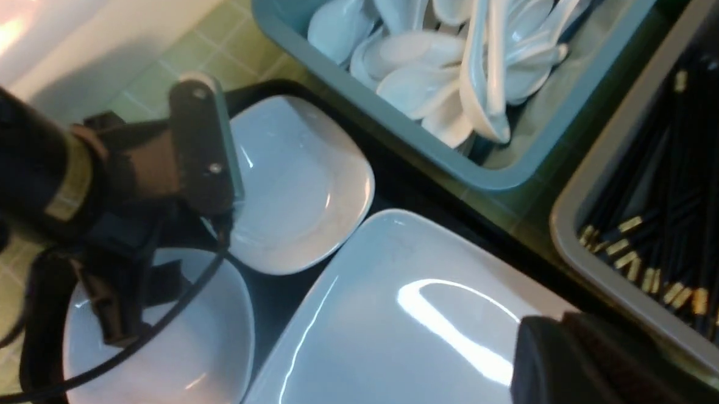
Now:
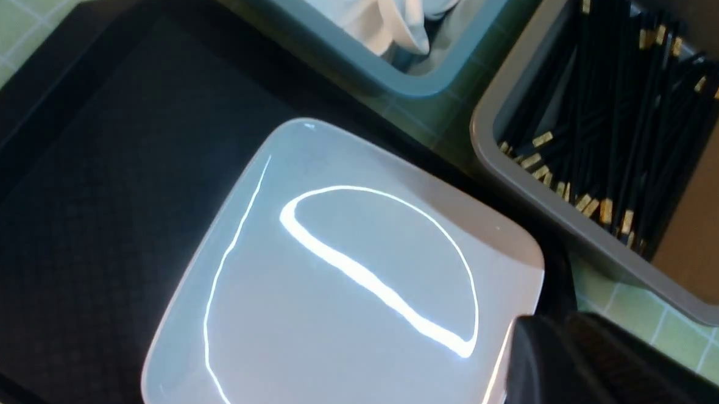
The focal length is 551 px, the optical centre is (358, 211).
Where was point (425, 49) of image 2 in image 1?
[505, 138]
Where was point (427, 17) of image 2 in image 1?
[509, 104]
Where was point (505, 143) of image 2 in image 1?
[590, 226]
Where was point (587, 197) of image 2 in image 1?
[678, 285]
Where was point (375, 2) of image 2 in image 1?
[456, 90]
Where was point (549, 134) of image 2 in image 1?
[637, 219]
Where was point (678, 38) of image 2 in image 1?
out of view
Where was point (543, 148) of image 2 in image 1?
[631, 233]
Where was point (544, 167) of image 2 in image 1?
[631, 253]
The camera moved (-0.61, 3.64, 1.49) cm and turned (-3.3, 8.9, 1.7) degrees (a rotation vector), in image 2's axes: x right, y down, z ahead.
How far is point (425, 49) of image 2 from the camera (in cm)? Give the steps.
Same point in image 1: (505, 138)
Lens distortion: small
Without the rotation = (505, 138) rotated by (3.3, -8.9, -1.7) degrees = (415, 105)
Disparity in y = 105 - 49 = 56 px
Pixels from centre = 105 - 211 = -106 px
Depth = (focal length * move down - pixels from centre * move ahead) / disparity = (551 * 3.64 - (-106) * 1.49) / 56 = (2005.64 - (-157.94)) / 56 = 2163.58 / 56 = 38.6 cm
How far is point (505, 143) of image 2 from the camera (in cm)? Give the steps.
Same point in image 1: (590, 226)
Lens distortion: small
Without the rotation = (590, 226) rotated by (3.3, -8.9, -1.7) degrees = (495, 189)
Disparity in y = 189 - 143 = 46 px
Pixels from centre = 189 - 211 = -22 px
Depth = (focal length * move down - pixels from centre * move ahead) / disparity = (551 * 3.64 - (-22) * 1.49) / 46 = (2005.64 - (-32.78)) / 46 = 2038.42 / 46 = 44.3 cm
